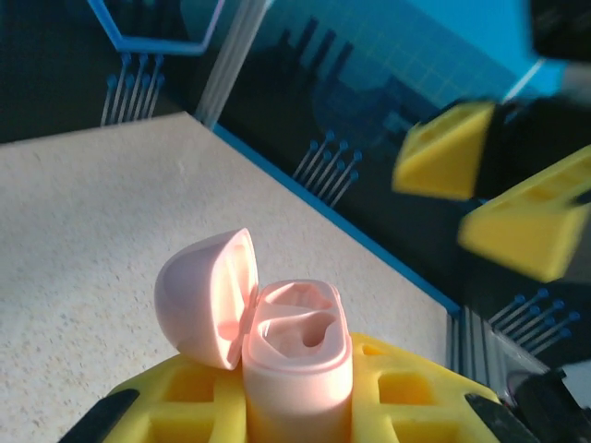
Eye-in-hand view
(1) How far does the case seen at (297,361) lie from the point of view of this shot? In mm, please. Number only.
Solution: 60
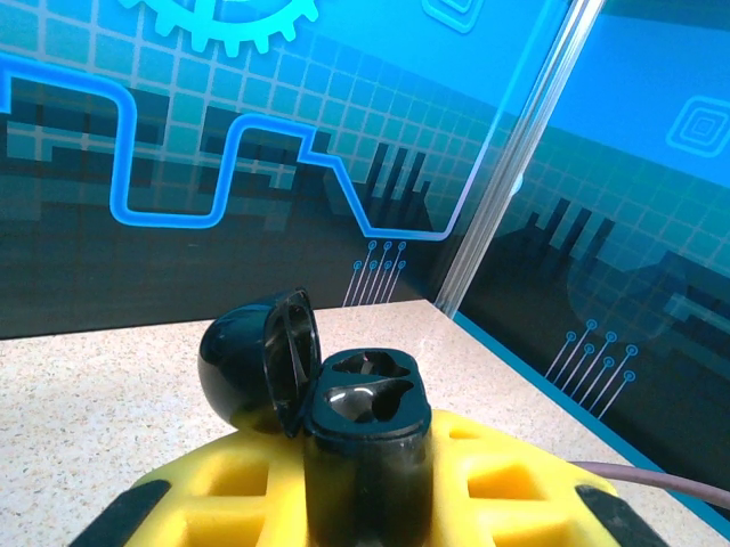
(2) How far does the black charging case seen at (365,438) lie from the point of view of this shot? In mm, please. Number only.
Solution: 61
